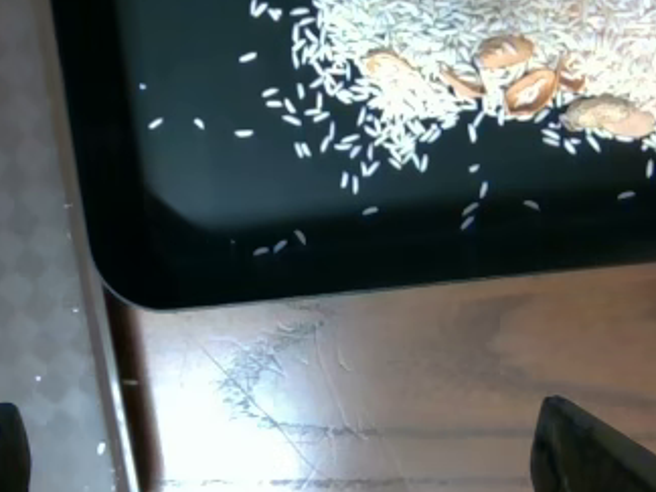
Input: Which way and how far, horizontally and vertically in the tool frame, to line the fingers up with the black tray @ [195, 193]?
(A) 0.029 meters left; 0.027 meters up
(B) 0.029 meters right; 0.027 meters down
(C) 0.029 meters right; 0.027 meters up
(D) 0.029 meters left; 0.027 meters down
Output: (D) 0.029 meters left; 0.027 meters down
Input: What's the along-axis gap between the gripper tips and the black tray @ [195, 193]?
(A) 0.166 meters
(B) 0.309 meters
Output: (A) 0.166 meters
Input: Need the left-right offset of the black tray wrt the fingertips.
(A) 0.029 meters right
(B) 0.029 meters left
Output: (B) 0.029 meters left
